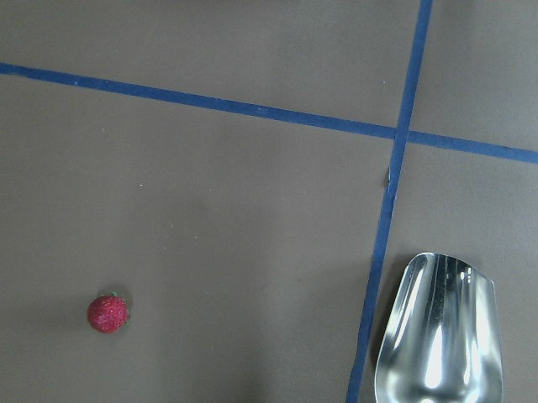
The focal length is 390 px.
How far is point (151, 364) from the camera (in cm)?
34.2
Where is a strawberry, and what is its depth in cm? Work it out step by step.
Position in the image: (107, 311)
Endpoints: (94, 300), (120, 326)
Size in the image = √((120 − 94)² + (326 − 300)²) = 37 px
Actual size ≈ 3.1 cm
Depth = focal length × actual size / size in the image = 390 × 3.1 / 37 = 32.7 cm
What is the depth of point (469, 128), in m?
0.327
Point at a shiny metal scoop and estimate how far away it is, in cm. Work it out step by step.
Position in the image: (440, 354)
Endpoints: (387, 327), (498, 327)
Size in the image = 498 − 387 = 111 px
Actual size ≈ 9.0 cm
Depth = focal length × actual size / size in the image = 390 × 9.0 / 111 = 31.6 cm
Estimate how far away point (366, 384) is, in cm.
33.4
